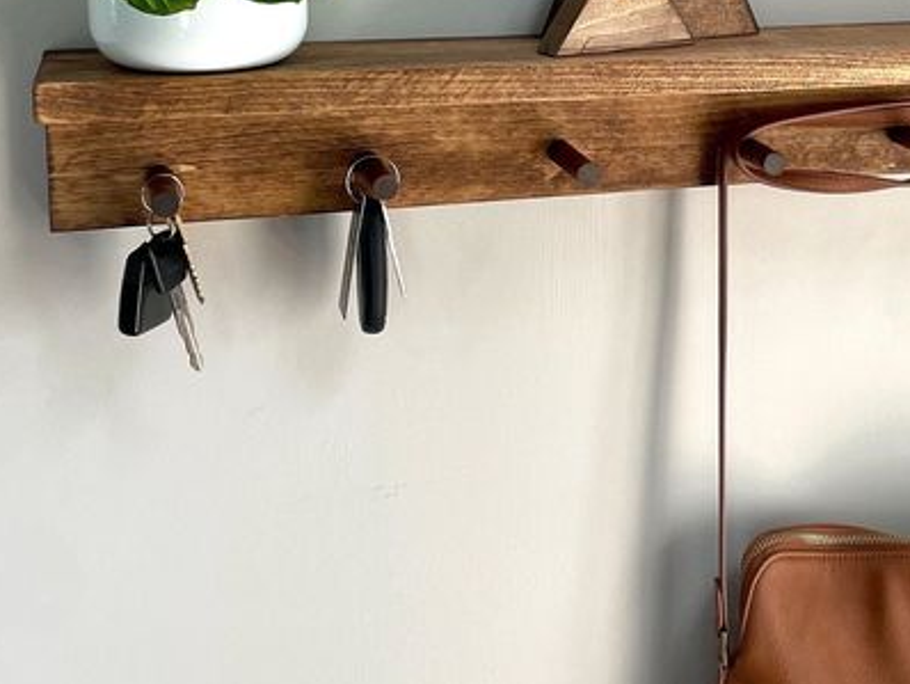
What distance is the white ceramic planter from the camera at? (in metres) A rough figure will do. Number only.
1.4

